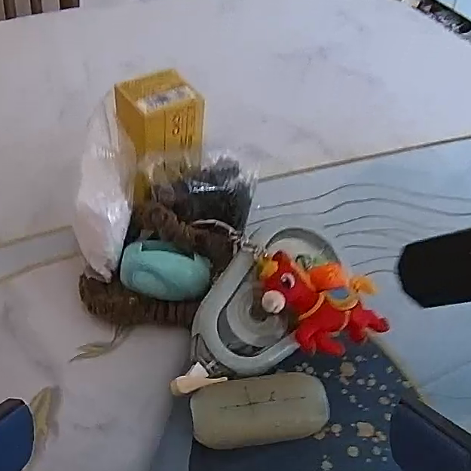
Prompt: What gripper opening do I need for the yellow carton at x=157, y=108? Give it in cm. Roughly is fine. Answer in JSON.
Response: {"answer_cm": 4}

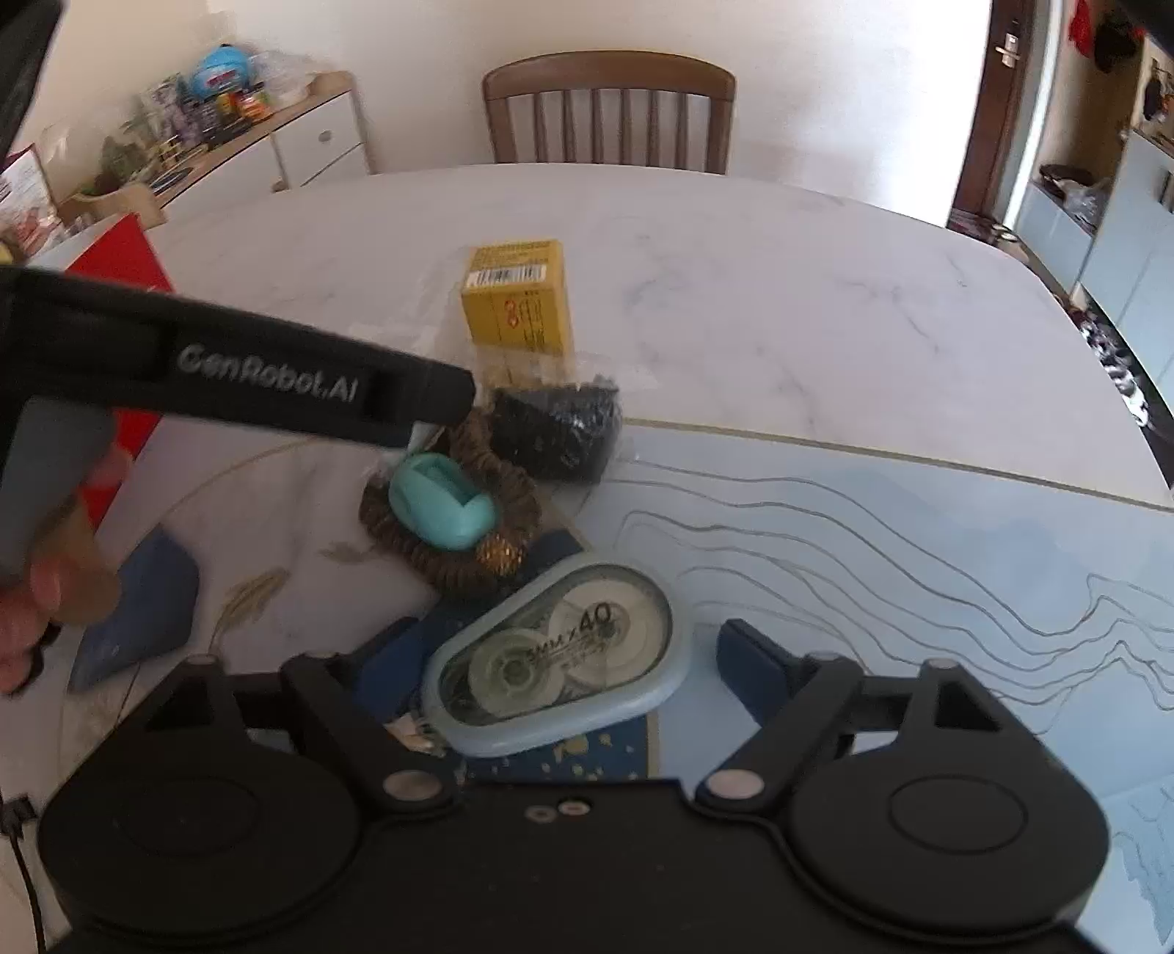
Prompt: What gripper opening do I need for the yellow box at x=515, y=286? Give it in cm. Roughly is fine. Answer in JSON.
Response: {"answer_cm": 3}

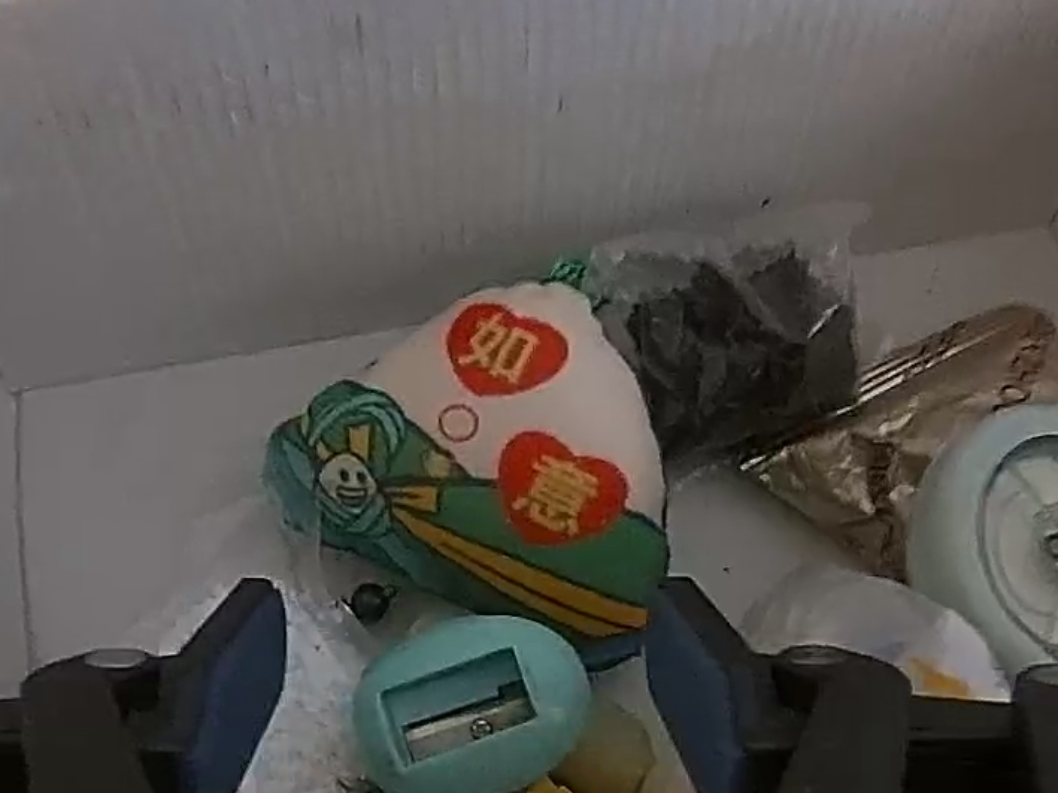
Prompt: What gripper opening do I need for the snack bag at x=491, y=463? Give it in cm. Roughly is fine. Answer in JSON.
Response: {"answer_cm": 6}

